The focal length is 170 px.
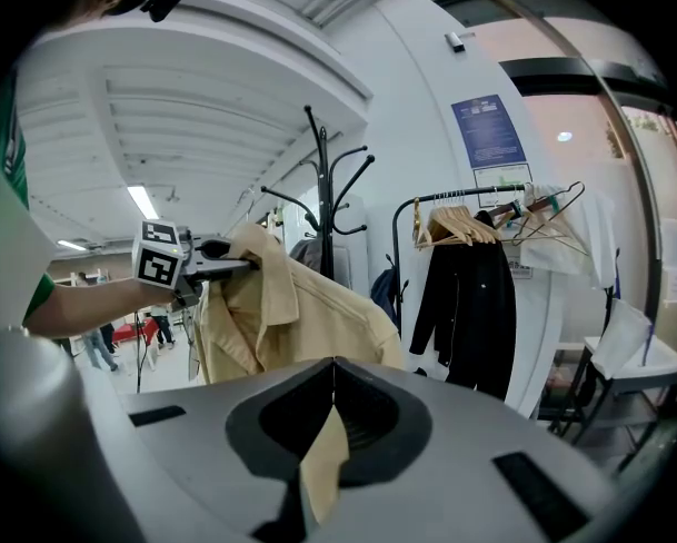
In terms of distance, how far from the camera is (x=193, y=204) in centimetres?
241.3

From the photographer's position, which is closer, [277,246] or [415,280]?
[277,246]

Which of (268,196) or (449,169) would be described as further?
(268,196)

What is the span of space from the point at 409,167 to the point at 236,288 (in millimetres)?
1111

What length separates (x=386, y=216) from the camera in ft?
3.397

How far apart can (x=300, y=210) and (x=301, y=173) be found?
3.300 ft

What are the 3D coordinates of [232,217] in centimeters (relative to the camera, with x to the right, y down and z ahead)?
(-237.1, -122.2, 332.4)

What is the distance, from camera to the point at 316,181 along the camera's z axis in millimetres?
1498

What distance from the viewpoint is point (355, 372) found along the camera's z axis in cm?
8.7

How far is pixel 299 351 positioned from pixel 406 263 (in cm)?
91.0

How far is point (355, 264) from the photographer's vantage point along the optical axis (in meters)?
0.988

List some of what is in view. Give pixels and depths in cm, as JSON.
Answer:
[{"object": "shirt", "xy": [292, 312], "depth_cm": 20.4}]

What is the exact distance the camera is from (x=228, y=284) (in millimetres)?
291

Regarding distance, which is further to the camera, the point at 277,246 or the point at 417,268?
the point at 417,268

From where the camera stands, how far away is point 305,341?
0.218 metres

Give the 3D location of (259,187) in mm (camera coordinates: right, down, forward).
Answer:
(-1172, -1256, 2221)

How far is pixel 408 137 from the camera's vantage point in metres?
0.874

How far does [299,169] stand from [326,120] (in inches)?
28.99
